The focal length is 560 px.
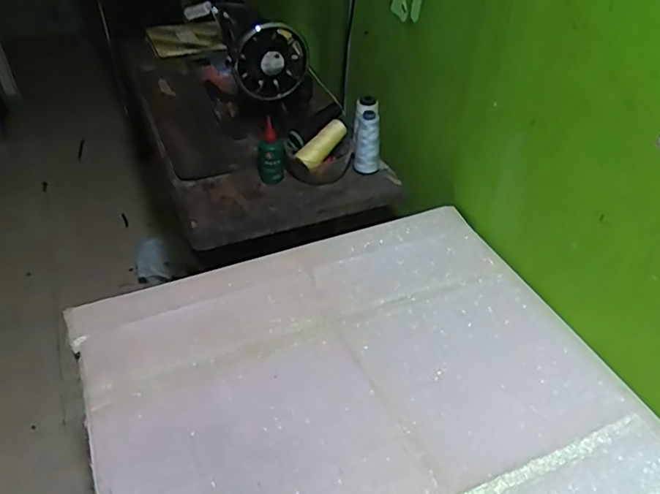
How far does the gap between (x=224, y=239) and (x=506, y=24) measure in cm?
52.4

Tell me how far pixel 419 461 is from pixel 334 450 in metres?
0.093

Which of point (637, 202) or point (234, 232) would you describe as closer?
point (637, 202)

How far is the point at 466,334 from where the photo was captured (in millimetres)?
744

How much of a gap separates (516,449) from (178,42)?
1397 mm

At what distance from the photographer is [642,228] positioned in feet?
2.021

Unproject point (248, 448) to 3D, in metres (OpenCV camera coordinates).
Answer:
(-0.090, 0.222, 0.617)

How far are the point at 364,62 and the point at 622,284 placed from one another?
0.710 meters

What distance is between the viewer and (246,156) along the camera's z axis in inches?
42.12

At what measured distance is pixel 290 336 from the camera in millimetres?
751

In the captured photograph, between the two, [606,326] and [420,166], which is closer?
[606,326]

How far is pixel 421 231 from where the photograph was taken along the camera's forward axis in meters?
0.897

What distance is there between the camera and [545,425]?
0.645 meters

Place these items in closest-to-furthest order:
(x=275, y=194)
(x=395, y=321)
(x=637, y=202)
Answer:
(x=637, y=202) → (x=395, y=321) → (x=275, y=194)

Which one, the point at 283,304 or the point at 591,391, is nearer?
the point at 591,391

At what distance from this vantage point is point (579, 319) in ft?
2.450

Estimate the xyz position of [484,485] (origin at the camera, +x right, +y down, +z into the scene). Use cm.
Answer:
(16.1, 25.0, 58.6)

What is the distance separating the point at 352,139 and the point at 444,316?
0.424 meters

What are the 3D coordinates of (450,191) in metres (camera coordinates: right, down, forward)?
(0.202, -0.093, 0.942)

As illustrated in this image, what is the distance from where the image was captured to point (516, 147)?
790 mm

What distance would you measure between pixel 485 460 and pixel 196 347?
37.9 centimetres

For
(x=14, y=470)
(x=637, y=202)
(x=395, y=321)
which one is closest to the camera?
(x=637, y=202)

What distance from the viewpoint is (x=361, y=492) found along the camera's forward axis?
585 mm
